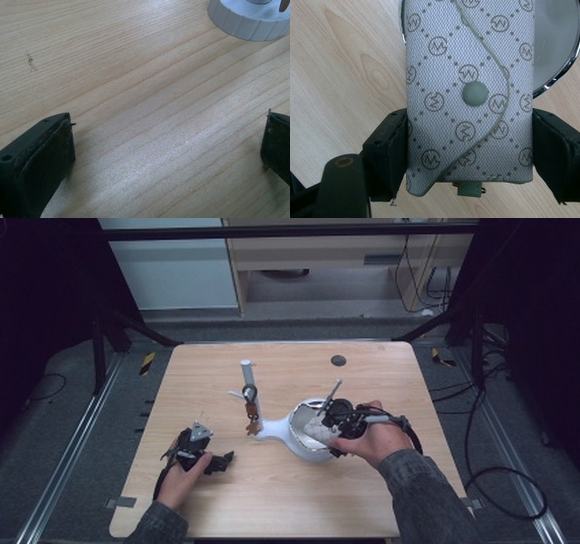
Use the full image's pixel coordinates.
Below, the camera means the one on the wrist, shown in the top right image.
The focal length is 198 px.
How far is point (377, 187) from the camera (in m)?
0.069
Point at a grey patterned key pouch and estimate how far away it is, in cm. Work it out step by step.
Location: (469, 85)
Opposite edges: (407, 98), (531, 98)
Apparent size = 531 - 407 = 124 px
Actual size ≈ 5.5 cm
Distance = focal length × actual size / apparent size = 198 × 5.5 / 124 = 8.8 cm
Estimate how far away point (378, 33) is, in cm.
21.1
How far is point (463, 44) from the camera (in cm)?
8.3
